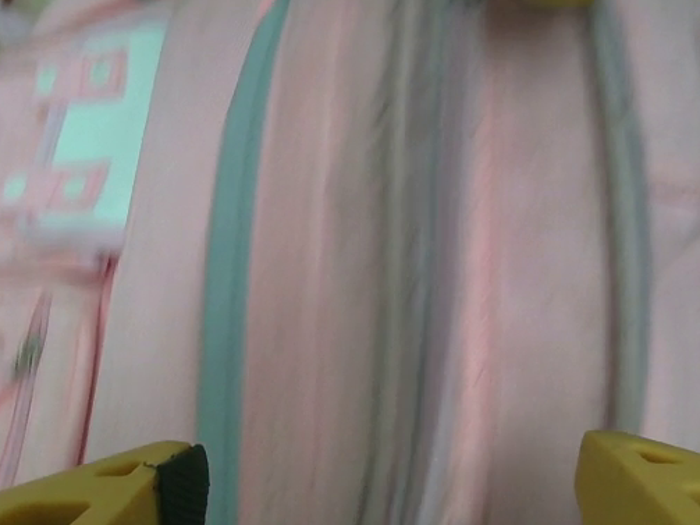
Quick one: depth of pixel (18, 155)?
26.2 cm
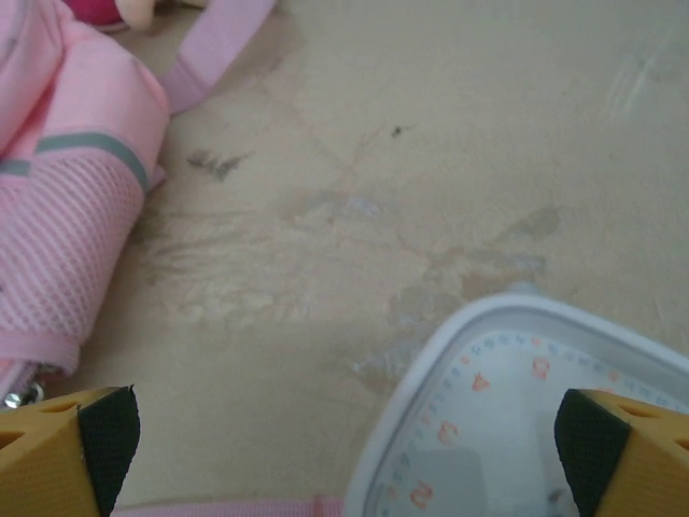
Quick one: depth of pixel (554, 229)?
18.1 cm
